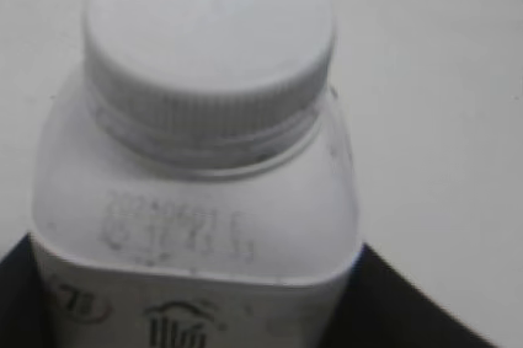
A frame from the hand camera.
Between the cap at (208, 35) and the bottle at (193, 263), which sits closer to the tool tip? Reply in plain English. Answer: Among the cap at (208, 35) and the bottle at (193, 263), the end effector's fingertips are closer to the bottle.
